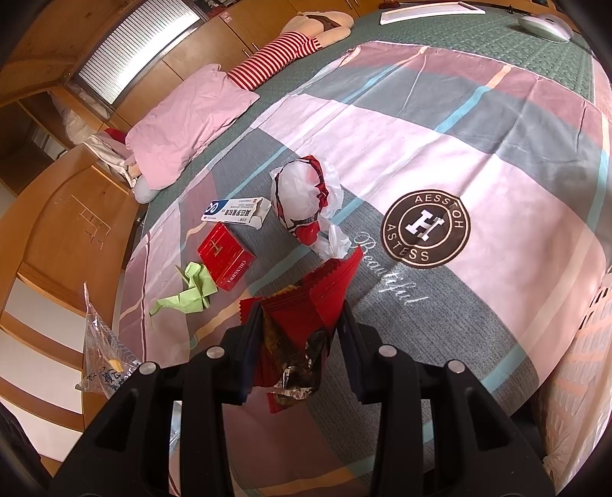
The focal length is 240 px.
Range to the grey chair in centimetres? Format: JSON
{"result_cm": null}
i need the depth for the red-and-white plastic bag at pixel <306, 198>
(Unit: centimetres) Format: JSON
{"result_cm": 20.8}
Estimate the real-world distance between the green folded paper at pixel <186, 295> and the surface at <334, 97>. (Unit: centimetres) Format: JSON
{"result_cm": 41.8}
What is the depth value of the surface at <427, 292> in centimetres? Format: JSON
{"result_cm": 15.6}
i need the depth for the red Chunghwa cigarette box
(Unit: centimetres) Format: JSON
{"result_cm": 27.1}
